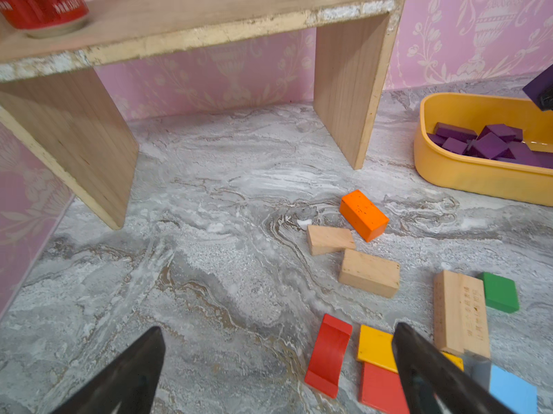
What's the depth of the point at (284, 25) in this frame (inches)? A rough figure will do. ~8 inches.
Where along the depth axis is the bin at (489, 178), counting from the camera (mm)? ~303 millimeters.
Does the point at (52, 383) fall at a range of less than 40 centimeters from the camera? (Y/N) Y.
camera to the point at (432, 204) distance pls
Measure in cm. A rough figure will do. ~33 centimeters.
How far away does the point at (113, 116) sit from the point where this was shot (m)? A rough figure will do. ~0.40 meters.
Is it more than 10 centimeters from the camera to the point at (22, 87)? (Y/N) Y.
